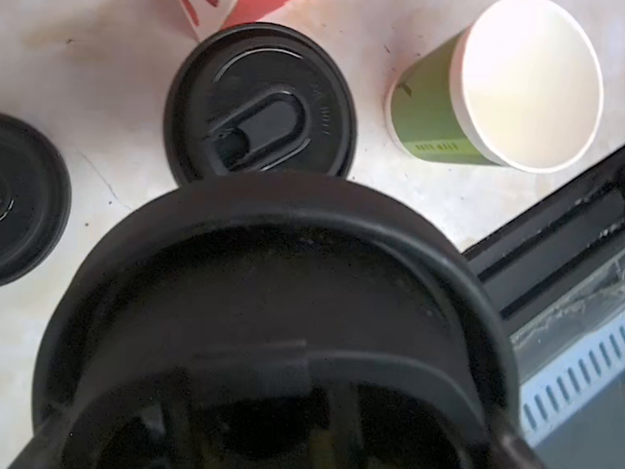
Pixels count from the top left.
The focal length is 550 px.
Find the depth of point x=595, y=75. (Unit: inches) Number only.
11.9

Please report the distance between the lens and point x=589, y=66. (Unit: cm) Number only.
30.0

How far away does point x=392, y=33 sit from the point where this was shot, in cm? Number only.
38.2

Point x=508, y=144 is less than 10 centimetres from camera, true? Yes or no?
No

